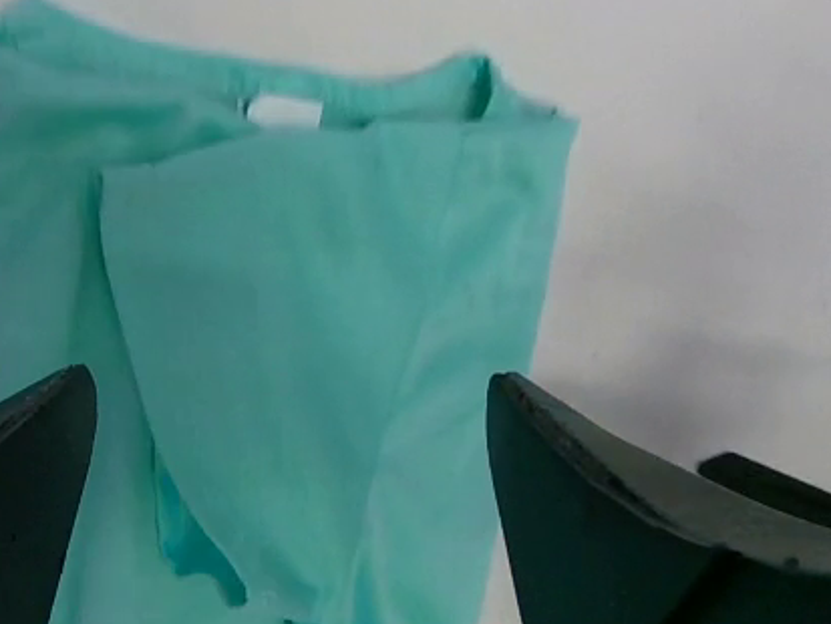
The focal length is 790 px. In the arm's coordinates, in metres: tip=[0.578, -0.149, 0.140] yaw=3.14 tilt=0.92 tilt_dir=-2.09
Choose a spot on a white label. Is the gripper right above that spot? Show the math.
White label: pixel (268, 111)
Where the gripper would land: (126, 318)
Error right in the picture ≈ 0.051 m
Error up in the picture ≈ 0.062 m
Picture right, in the arm's axes = (cos(yaw), sin(yaw)) = (cos(3.14), sin(3.14)) = (-1.000, 0.002)
Picture up, in the arm's axes = (-sin(yaw), cos(yaw)) = (-0.002, -1.000)
Move = error right × picture right + error up × picture up = 0.051 × (-1.000, 0.002) + 0.062 × (-0.002, -1.000) = (-0.051, -0.062) m
Goal = tip + move = (0.578, -0.149) + (-0.051, -0.062) = (0.527, -0.211) m
Length of the move = √((-0.051)² + (-0.062)²) = 0.080 m
Lined up (within 0.02 m)? 0.080 ≥ 0.02, so no
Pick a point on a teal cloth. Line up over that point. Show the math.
Teal cloth: pixel (290, 304)
Where the gripper would land: (126, 318)
Error right in the picture ≈ 0.055 m
Error up in the picture ≈ 0.000 m
Picture right, in the arm's axes = (cos(yaw), sin(yaw)) = (cos(3.14), sin(3.14)) = (-1.000, 0.002)
Picture up, in the arm's axes = (-sin(yaw), cos(yaw)) = (-0.002, -1.000)
Move = error right × picture right + error up × picture up = 0.055 × (-1.000, 0.002) + 0.000 × (-0.002, -1.000) = (-0.055, 0.000) m
Goal = tip + move = (0.578, -0.149) + (-0.055, 0.000) = (0.523, -0.149) m
Length of the move = √((-0.055)² + 0.000²) = 0.055 m
Lined up before the move (within 0.02 m)? 0.055 ≥ 0.02, so no
